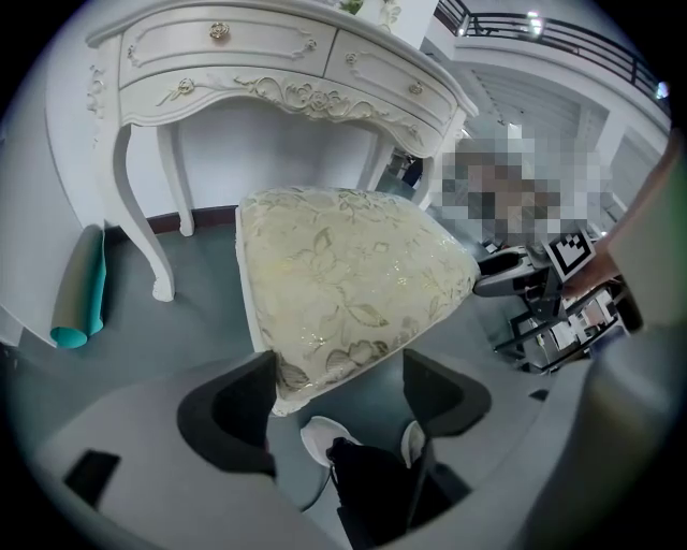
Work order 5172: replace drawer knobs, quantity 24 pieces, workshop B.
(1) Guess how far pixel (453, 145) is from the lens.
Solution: 40.1 centimetres
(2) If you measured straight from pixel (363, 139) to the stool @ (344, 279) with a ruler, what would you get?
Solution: 90.5 centimetres
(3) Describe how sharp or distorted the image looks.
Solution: The view has strong fisheye distortion with dark corners, and a patch on the right is pixelated.
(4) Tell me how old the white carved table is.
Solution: The photo doesn't show how old the table is, so I can't tell.
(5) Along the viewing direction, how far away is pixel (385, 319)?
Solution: 10.5 centimetres
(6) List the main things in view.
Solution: Carved white table with drawers, floral cushioned seat, teal-lined roll, white shoes, gripper jaws, black-and-white marker, railing.
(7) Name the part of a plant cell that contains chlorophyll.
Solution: Chlorophyll is found in the chloroplasts.
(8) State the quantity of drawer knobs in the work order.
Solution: The work order calls for 24 pieces.
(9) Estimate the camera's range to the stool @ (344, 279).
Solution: 11.1 centimetres
